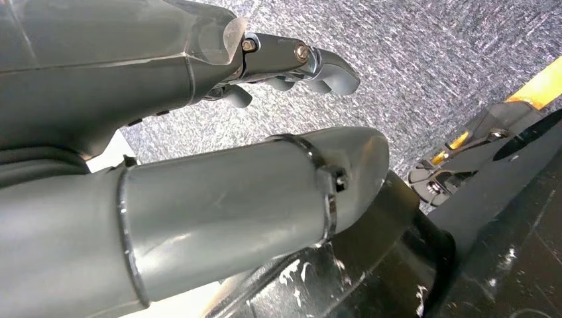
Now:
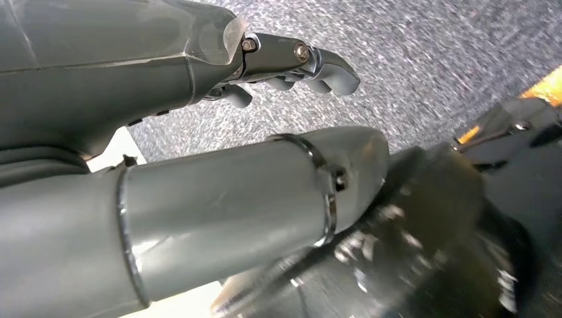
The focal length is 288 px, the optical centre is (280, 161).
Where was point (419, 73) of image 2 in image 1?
[408, 83]
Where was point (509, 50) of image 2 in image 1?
[491, 57]
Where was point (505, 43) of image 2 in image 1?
[487, 50]
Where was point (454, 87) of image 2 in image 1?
[443, 95]
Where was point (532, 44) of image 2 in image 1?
[512, 50]
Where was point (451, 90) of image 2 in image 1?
[440, 97]
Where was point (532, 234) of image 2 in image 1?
[458, 251]
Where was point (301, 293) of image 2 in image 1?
[255, 312]
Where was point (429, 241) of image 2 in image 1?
[355, 266]
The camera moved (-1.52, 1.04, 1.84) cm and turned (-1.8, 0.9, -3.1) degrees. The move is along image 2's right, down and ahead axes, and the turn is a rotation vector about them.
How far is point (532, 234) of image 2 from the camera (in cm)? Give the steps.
Same point in image 1: (458, 251)
Lens distortion: small
Without the rotation = (458, 251) rotated by (1.8, -0.9, 3.1) degrees = (445, 250)
Shift in x = 445 - 532 = -87 px
Pixels from centre = 445 - 280 = 165 px
Depth = (focal length · move right - pixels from centre · move ahead) / shift = (288 · (-1.52) - 165 · 1.84) / (-87) = (-437.76 - 303.6) / (-87) = -741.36 / (-87) = 8.5 cm
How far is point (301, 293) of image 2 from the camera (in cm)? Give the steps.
Same point in image 1: (255, 312)
Lens distortion: small
Without the rotation = (255, 312) rotated by (1.8, -0.9, 3.1) degrees = (243, 299)
Shift in x = 243 - 301 = -58 px
Pixels from centre = 243 - 280 = -37 px
Depth = (focal length · move right - pixels from centre · move ahead) / shift = (288 · (-1.52) - (-37) · 1.84) / (-58) = (-437.76 - (-68.08)) / (-58) = -369.68 / (-58) = 6.4 cm
